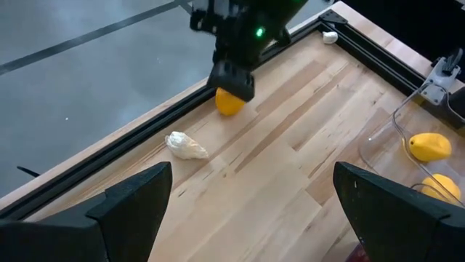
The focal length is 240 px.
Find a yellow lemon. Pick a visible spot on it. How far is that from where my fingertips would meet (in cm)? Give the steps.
Where the fingertips would meet: at (255, 174), depth ≈ 11.0 cm
Yellow lemon: at (229, 105), depth ≈ 41.2 cm
Ahead = object depth - fingertip depth = 41.2 - 11.0 = 30.2 cm
Right of the fingertips ≈ -1.7 cm
Down from the fingertips ≈ -6.8 cm
Distance = √(ahead² + right² + down²) = √(30.2² + (-1.7)² + (-6.8)²) = 31.0 cm
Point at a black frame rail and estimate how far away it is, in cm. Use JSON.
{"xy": [405, 79], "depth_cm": 55.4}
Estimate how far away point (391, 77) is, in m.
0.556
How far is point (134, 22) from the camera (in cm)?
177.1
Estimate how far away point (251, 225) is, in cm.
35.1
